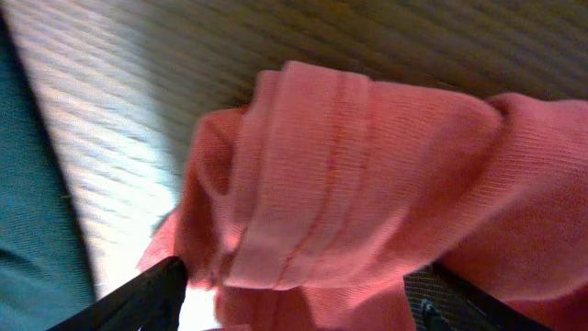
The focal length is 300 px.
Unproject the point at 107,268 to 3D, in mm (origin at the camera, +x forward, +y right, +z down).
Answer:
(115, -74, 40)

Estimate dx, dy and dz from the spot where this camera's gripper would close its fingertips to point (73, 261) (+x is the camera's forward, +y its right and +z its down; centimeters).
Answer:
(1.3, -8.0, 0.1)

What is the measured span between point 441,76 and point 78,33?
92 mm

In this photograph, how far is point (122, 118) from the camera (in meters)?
0.084

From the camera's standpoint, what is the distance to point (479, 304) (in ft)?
0.214

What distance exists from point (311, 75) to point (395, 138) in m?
0.023

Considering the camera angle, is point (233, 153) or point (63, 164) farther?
point (63, 164)

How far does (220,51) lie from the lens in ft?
0.245

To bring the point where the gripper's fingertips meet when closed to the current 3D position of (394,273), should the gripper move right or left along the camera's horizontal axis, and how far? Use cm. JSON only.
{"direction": "right", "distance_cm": 2.8}

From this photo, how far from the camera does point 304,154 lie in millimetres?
63

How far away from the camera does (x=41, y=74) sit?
7.8 centimetres

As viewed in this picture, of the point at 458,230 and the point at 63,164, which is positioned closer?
the point at 458,230

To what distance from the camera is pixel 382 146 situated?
6.3cm

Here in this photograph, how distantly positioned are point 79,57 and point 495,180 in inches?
4.12

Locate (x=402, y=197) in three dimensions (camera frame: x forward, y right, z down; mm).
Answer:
(69, 25, 7)

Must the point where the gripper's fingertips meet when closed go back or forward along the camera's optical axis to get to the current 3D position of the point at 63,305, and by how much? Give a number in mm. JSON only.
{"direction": "forward", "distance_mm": 24}

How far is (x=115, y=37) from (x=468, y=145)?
87 mm

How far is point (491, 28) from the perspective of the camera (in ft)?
0.232

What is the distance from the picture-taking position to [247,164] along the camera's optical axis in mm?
65

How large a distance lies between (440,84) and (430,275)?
51 mm

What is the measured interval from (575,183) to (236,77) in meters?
0.083

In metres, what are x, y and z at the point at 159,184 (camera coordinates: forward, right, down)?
(0.095, -0.044, 0.006)

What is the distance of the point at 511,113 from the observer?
0.211ft

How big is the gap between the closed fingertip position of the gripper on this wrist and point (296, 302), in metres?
0.015
